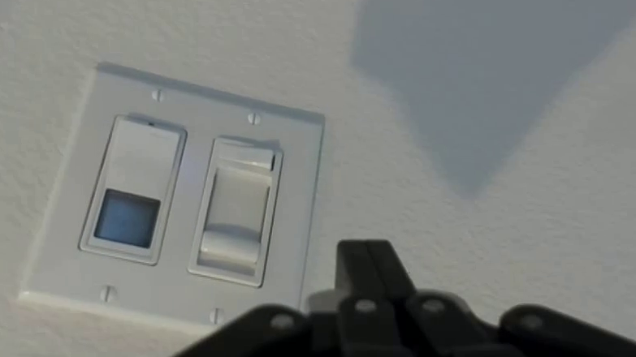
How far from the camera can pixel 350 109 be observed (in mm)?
314

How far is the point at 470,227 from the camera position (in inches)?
12.02

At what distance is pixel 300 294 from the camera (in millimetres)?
261

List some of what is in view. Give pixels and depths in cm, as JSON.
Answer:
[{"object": "plate", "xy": [189, 190], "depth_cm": 26.2}]

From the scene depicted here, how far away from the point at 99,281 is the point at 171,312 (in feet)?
0.11

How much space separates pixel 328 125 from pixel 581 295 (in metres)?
0.15

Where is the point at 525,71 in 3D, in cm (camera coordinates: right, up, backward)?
(11.7, 6.0, -36.0)

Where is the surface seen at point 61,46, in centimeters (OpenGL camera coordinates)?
(-12.3, 6.3, -27.8)

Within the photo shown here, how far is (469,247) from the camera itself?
30.0 cm

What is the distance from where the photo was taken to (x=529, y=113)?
0.35m

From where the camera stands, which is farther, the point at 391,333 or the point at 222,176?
the point at 222,176

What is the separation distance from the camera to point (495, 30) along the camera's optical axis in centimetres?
36.7

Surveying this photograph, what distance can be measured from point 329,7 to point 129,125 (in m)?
0.14

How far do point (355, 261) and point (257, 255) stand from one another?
11.3cm

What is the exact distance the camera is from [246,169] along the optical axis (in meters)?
0.28

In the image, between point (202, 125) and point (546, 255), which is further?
point (546, 255)

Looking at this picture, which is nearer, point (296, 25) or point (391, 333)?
point (391, 333)

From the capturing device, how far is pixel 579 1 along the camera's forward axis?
39.8 cm
